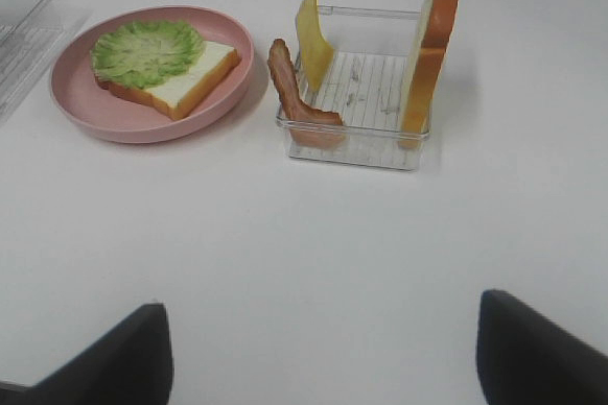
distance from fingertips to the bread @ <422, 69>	13.3 inches
